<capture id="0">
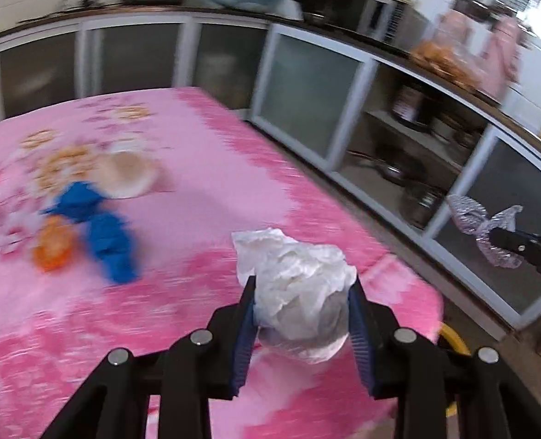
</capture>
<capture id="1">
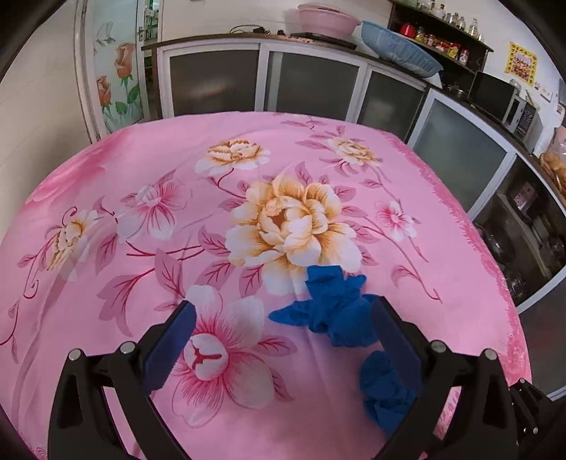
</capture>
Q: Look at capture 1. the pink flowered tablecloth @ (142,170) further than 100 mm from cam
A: Yes.
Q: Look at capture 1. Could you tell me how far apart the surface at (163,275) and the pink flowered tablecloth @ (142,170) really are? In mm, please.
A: 166 mm.
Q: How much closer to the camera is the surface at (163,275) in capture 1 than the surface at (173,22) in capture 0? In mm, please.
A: 771 mm.
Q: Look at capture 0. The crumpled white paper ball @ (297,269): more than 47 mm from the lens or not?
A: Yes.
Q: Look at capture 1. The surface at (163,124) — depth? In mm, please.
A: 321 mm.
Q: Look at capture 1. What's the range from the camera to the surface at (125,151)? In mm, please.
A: 257 mm.
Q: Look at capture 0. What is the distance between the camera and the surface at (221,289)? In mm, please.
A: 263 mm.
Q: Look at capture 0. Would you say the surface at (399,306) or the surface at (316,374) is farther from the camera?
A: The surface at (399,306).
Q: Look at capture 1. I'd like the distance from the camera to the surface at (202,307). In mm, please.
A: 150 mm.
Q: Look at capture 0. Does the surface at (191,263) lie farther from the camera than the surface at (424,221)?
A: No.
